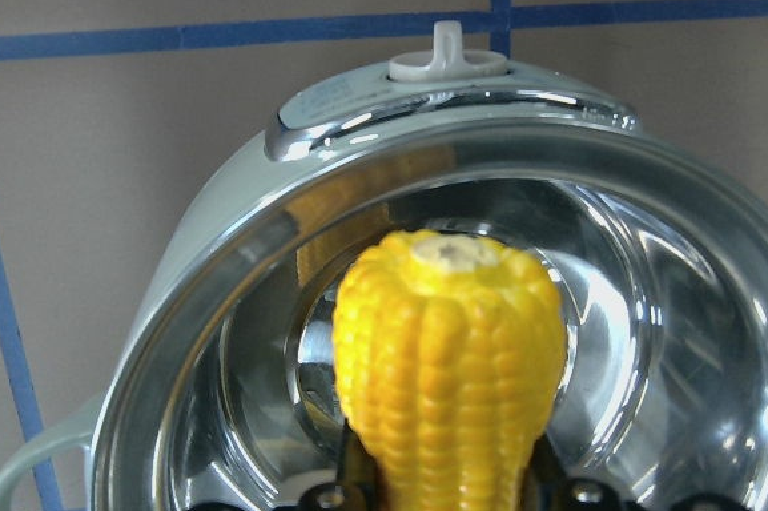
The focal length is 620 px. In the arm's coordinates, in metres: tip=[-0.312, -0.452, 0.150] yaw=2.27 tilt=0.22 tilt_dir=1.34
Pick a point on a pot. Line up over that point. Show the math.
Pot: pixel (731, 346)
Spot straight below the gripper: (438, 442)
Gap right in the picture ≈ 0.118 m
Gap up in the picture ≈ -0.007 m (as if seen from straight overhead; perspective puts the point's pixel above the landing spot)
Picture right, in the arm's axes = (cos(yaw), sin(yaw)) = (cos(2.27), sin(2.27)) = (-0.644, 0.765)
Picture up, in the arm's axes = (-sin(yaw), cos(yaw)) = (-0.765, -0.644)
Move = gap right × picture right + gap up × picture up = 0.118 × (-0.644, 0.765) + (-0.007) × (-0.765, -0.644) = (-0.071, 0.095) m
New position = tip + move = (-0.312, -0.452) + (-0.071, 0.095) = (-0.383, -0.357) m
Distance to move = √((-0.071)² + 0.095²) = 0.119 m
Lined up before the move (within 0.02 m)? 0.119 ≥ 0.02, so no
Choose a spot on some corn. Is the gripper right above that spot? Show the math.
Corn: pixel (450, 333)
Spot straight below the gripper: (438, 442)
Gap right in the picture ≈ -0.004 m
Gap up in the picture ≈ 0.045 m
Picture right, in the arm's axes = (cos(yaw), sin(yaw)) = (cos(2.27), sin(2.27)) = (-0.644, 0.765)
Picture up, in the arm's axes = (-sin(yaw), cos(yaw)) = (-0.765, -0.644)
Move = gap right × picture right + gap up × picture up = -0.004 × (-0.644, 0.765) + 0.045 × (-0.765, -0.644) = (-0.032, -0.032) m
New position = tip + move = (-0.312, -0.452) + (-0.032, -0.032) = (-0.344, -0.484) m
Distance to move = √((-0.032)² + (-0.032)²) = 0.045 m
Lined up (within 0.02 m)? 0.045 ≥ 0.02, so no
